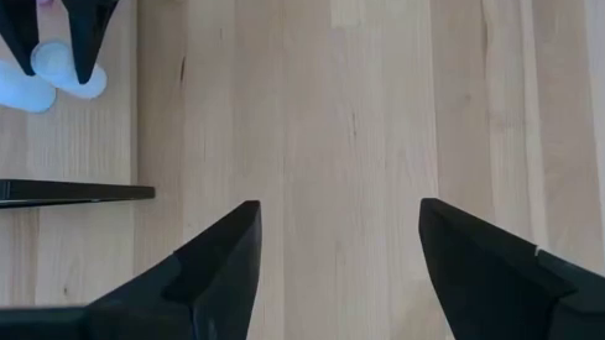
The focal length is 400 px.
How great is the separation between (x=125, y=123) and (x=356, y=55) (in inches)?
8.55

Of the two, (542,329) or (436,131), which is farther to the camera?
(436,131)

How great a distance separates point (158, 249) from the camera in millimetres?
377

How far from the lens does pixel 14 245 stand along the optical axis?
1.271 ft

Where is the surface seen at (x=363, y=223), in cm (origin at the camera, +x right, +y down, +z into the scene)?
(5.5, 4.8, 36.5)

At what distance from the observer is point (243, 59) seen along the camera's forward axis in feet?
1.256

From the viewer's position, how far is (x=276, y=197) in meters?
0.373

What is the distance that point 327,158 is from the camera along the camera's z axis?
1.218ft

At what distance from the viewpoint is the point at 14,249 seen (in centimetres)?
38.7

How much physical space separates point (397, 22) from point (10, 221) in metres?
0.420

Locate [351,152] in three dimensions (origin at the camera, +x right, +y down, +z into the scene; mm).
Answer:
(46, -16, 370)

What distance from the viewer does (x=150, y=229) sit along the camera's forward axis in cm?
37.9

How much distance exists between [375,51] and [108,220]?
0.301 meters

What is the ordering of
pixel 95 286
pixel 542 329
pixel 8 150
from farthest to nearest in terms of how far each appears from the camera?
pixel 95 286
pixel 8 150
pixel 542 329

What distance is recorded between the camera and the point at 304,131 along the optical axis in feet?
1.228

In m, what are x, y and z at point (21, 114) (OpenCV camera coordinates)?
(-0.246, -0.049, 0.346)

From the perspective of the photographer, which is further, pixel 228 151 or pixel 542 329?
pixel 228 151

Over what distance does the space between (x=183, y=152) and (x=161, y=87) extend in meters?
0.069

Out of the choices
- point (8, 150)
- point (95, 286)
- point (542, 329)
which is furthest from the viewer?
point (95, 286)

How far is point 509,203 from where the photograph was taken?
35.7 centimetres

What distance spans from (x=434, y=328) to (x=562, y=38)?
29.0cm

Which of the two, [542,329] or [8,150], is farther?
[8,150]

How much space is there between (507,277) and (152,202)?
1.176 ft
